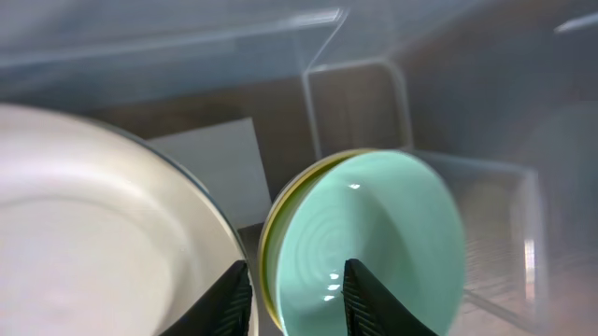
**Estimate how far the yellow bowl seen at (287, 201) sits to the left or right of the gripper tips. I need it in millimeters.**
6 mm left

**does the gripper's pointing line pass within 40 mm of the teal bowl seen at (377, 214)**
No

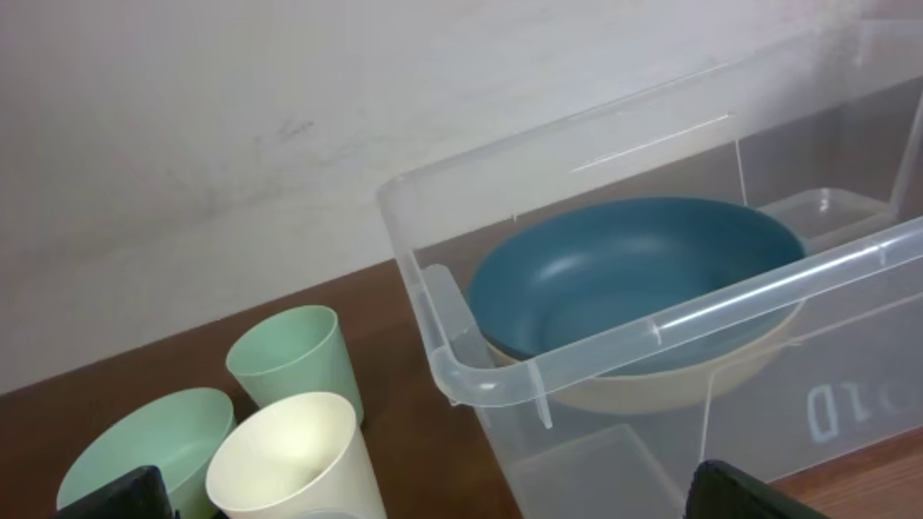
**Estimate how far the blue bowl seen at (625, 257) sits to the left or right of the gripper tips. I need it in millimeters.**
147 mm right

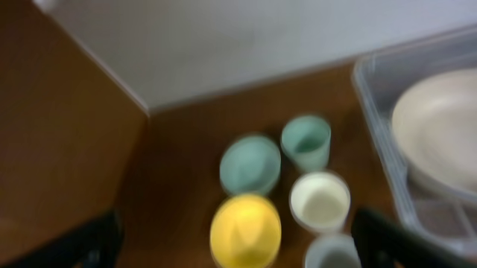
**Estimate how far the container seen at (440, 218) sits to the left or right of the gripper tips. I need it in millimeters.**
277 mm right

